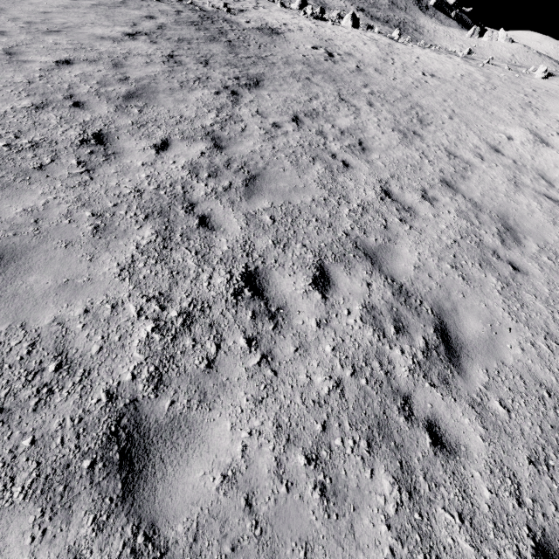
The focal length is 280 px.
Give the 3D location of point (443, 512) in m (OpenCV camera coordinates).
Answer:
(1.56, 2.22, 2.67)

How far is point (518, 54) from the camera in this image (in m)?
66.3

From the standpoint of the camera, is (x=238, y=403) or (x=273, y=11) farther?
(x=273, y=11)

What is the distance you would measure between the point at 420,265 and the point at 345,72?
39.1 feet

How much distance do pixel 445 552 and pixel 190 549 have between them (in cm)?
221

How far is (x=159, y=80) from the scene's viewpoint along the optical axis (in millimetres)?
7383

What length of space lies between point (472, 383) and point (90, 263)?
5.06m

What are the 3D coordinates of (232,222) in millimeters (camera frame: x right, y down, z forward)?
(-752, -921, 4500)

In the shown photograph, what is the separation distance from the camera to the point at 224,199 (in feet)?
15.8

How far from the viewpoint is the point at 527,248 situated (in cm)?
591

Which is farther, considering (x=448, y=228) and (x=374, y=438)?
(x=448, y=228)

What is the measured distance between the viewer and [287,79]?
33.1ft

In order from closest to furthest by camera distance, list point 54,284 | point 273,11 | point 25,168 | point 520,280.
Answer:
1. point 54,284
2. point 25,168
3. point 520,280
4. point 273,11

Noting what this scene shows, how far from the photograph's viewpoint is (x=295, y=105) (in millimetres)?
8578

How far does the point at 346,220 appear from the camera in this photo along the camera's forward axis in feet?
17.3

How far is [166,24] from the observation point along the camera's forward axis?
11445 millimetres

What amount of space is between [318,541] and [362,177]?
6347 mm

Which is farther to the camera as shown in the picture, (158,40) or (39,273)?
(158,40)

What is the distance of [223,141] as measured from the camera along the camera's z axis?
6078 millimetres

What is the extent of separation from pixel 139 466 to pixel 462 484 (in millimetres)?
3125

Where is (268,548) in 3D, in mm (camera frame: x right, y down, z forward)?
(-87, 2145, 2225)

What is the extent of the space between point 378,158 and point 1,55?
29.5 feet

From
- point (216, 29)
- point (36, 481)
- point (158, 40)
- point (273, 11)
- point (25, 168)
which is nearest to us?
point (36, 481)
